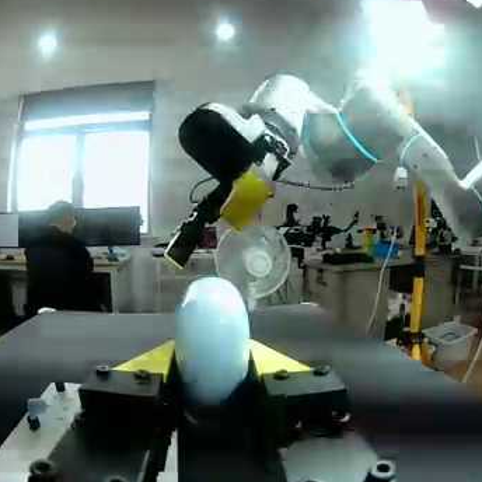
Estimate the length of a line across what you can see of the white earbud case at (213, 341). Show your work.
True size ≈ 2.7 cm
Opposite edges: (175, 341), (248, 341)
Size in the image = 248 − 175 = 73 px
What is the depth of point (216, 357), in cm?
9.7
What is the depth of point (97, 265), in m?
2.003
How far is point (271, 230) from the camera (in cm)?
126.3
